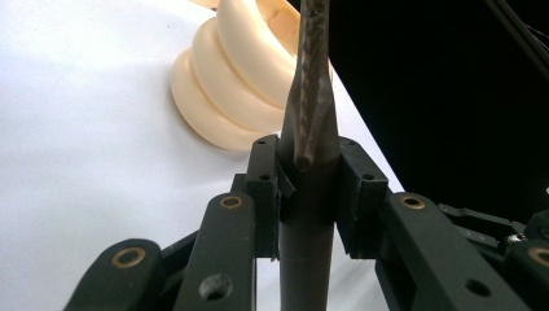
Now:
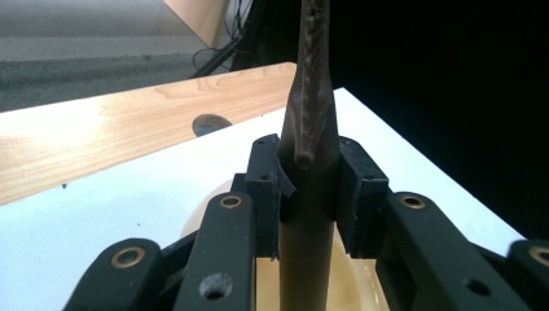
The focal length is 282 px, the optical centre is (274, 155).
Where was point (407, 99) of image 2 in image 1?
[368, 113]
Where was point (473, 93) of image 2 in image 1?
[418, 125]
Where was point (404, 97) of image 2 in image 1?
[367, 111]
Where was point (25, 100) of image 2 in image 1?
out of view
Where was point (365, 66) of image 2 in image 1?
[345, 75]
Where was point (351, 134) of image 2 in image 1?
hidden
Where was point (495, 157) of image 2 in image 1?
[416, 181]
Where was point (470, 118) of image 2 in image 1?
[410, 145]
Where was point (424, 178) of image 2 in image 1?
[359, 131]
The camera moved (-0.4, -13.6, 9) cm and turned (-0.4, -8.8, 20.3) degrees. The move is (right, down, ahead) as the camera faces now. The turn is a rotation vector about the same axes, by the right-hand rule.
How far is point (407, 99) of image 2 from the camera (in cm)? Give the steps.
In image 1: (368, 113)
Lens distortion: small
With the camera's turn undone = (368, 113) rotated by (0.4, 8.8, -20.3) degrees = (396, 69)
Shift in y = 69 - 99 = -30 px
Pixels from centre = 69 - 155 = -86 px
Depth = (focal length · move down - pixels from centre · move ahead) / shift = (282 · (-13.6) - (-86) · 9) / (-30) = (-3835.2 - (-774)) / (-30) = -3061.2 / (-30) = 102.0 cm
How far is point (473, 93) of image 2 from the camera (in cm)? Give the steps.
In image 1: (418, 125)
Lens distortion: small
With the camera's turn undone = (418, 125) rotated by (0.4, 8.8, -20.3) degrees = (455, 59)
Shift in y = 59 - 93 = -34 px
Pixels from centre = 59 - 155 = -96 px
Depth = (focal length · move down - pixels from centre · move ahead) / shift = (282 · (-13.6) - (-96) · 9) / (-34) = (-3835.2 - (-864)) / (-34) = -2971.2 / (-34) = 87.4 cm
